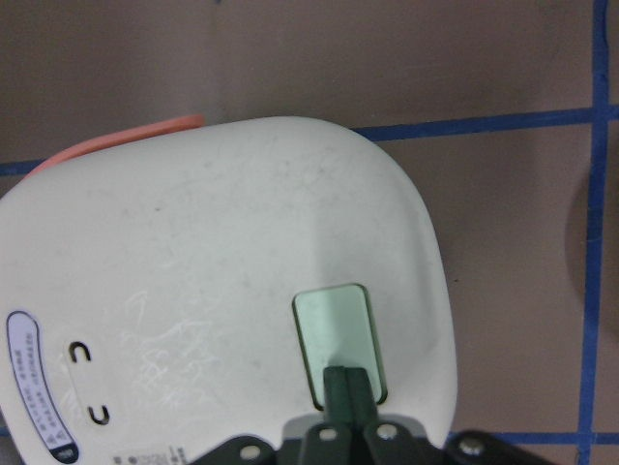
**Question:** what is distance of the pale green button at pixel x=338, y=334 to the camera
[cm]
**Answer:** 14.7

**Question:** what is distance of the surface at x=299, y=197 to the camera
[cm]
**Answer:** 14.1

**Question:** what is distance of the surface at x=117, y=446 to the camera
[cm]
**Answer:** 16.6

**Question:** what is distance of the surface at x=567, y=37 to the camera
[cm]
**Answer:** 28.3

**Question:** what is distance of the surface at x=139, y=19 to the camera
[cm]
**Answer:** 31.6

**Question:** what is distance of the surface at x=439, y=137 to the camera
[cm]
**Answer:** 30.6

